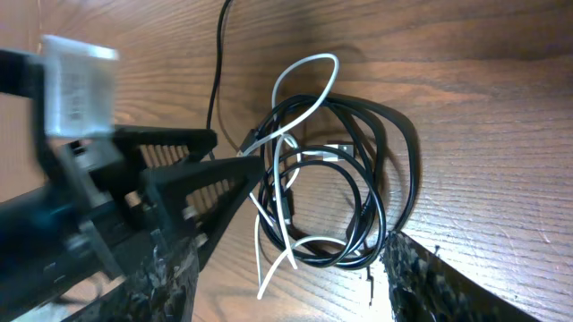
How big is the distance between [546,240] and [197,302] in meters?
0.354

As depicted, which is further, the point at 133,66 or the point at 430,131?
the point at 133,66

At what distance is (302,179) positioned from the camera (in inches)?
10.23

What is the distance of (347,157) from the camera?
8.78 inches

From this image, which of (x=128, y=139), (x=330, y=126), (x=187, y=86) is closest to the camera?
(x=128, y=139)

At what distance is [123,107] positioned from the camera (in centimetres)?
47.0

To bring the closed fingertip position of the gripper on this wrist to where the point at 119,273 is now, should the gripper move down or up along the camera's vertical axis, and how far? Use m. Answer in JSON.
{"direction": "down", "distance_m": 0.019}

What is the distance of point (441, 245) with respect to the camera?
19.2 cm

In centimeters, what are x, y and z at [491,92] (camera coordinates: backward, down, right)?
(-17.3, -4.0, 12.5)

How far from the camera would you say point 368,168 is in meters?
0.216

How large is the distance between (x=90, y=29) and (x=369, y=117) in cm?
57.5

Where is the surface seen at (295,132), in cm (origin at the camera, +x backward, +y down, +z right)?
(-26.2, -2.4, 1.1)

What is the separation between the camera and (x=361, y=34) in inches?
8.73

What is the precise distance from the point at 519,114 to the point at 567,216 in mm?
60

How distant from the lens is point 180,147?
0.739 ft

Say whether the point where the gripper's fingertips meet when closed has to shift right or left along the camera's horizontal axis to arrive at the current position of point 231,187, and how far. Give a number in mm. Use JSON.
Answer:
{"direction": "left", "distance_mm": 30}

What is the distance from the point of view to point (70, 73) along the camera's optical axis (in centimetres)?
11.9

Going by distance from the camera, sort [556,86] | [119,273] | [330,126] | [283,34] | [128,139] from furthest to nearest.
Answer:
[283,34] → [330,126] → [128,139] → [556,86] → [119,273]

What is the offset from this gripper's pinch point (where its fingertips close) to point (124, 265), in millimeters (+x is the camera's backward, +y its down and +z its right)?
(-37, 14, -73)

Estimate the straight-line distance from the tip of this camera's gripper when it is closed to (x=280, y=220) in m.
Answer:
0.163

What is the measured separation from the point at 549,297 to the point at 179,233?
7.97 inches

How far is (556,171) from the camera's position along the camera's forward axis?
15.7 cm

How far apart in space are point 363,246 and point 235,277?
0.160 metres

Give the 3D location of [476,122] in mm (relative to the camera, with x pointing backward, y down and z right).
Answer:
(-178, -23, 119)

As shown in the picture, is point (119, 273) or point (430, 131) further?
point (430, 131)

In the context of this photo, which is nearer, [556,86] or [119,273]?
[119,273]

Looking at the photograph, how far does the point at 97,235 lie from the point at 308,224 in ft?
0.548
